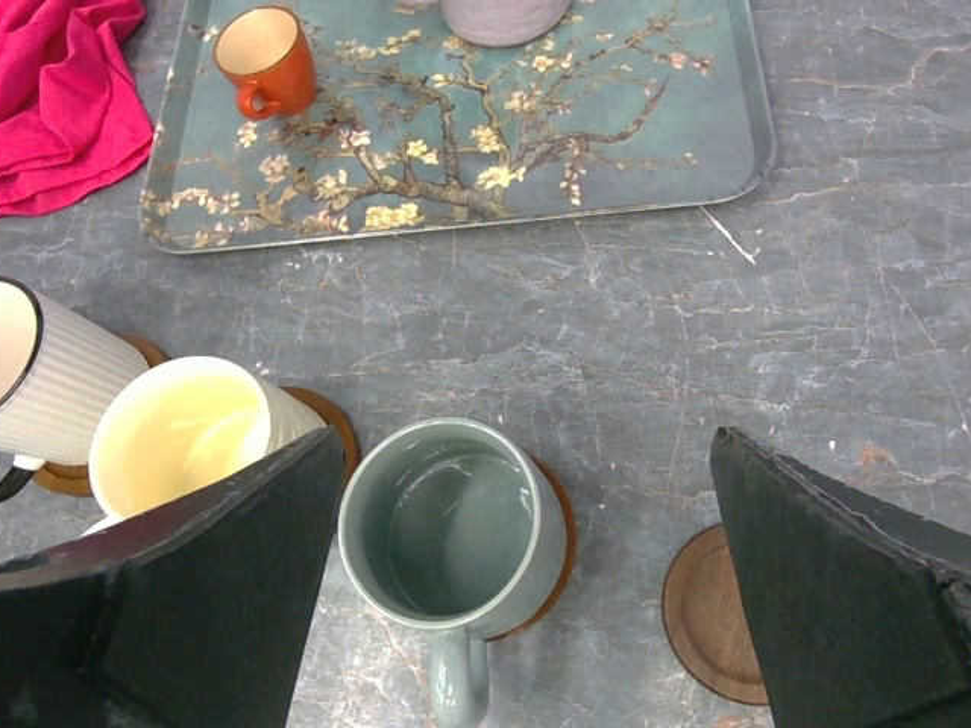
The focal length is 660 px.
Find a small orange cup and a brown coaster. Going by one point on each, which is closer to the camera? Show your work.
Small orange cup: at (260, 46), depth ≈ 45.2 cm
Brown coaster: at (703, 615), depth ≈ 33.9 cm
Depths: 33.9 < 45.2
Closer to the camera: brown coaster
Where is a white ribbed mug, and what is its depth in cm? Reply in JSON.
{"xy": [11, 370], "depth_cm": 36.0}
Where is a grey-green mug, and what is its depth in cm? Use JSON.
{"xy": [452, 527], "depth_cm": 37.0}
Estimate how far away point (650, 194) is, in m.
0.43
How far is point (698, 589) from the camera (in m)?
0.34
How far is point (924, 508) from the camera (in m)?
0.35
